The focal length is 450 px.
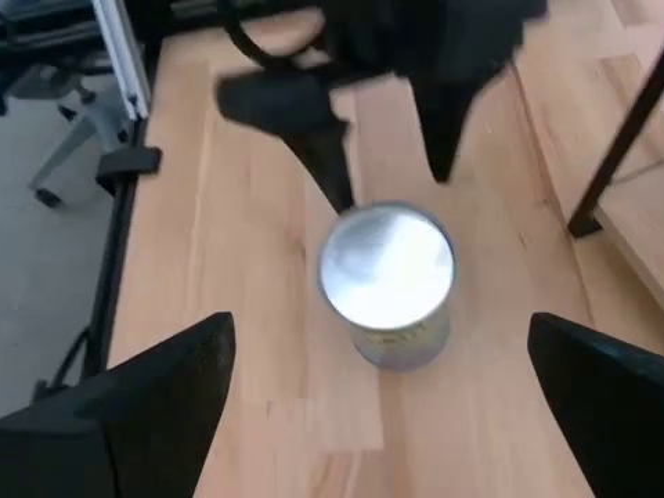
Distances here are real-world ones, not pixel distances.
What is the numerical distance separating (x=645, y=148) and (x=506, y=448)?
237mm

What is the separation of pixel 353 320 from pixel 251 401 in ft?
0.411

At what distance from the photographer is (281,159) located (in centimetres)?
37.7

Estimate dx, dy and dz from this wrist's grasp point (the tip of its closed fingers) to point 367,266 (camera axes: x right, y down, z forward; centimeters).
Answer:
(0.3, -1.1, 10.9)

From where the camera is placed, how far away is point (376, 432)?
26.9 cm

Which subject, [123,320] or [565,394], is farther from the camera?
[123,320]

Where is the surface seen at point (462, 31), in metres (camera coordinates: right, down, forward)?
(0.055, -0.091, 0.186)

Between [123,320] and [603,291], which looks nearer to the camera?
[603,291]

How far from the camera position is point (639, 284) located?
0.912ft

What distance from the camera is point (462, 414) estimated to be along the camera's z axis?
10.45 inches

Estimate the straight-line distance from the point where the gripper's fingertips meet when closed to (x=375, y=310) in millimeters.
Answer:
97

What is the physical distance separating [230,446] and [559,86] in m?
0.365

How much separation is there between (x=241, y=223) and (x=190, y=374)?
281 millimetres

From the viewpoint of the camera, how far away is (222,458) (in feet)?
0.917

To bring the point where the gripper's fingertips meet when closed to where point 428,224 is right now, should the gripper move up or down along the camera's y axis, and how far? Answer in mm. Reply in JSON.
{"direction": "up", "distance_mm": 31}

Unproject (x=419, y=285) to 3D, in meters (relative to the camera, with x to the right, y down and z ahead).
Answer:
(0.041, 0.017, 0.206)

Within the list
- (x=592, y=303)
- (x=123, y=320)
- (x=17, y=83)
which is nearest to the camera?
(x=592, y=303)

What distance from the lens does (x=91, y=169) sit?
1527 millimetres

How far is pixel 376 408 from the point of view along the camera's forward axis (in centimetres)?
27.5

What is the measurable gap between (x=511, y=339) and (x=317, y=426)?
13.3cm

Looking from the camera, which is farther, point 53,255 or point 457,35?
point 53,255

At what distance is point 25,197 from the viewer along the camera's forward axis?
1537 mm

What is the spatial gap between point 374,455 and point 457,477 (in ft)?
0.160

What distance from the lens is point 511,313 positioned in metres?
0.286

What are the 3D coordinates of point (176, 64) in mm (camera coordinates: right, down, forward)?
(-157, -187, 458)

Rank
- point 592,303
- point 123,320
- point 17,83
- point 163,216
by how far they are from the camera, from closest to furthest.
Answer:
point 592,303 → point 123,320 → point 163,216 → point 17,83

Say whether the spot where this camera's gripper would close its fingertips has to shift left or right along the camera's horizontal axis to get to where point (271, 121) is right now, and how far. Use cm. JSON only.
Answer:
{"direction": "left", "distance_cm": 4.1}
